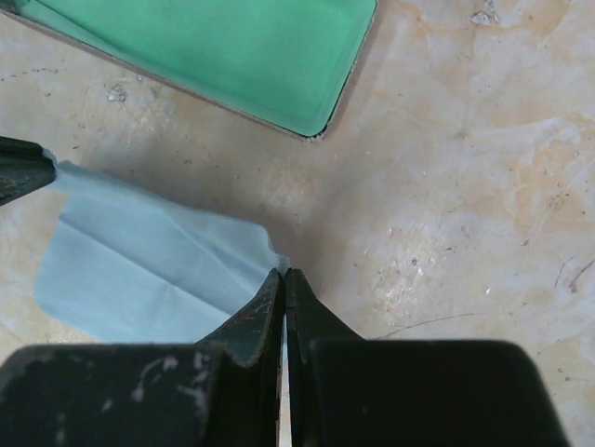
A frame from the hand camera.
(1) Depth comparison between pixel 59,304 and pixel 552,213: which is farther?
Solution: pixel 59,304
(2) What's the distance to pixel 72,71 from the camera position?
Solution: 17.6 centimetres
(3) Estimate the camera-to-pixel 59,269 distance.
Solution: 18.8 centimetres
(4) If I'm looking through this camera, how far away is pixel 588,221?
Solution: 16.1 centimetres
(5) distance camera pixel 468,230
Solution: 16.7 centimetres
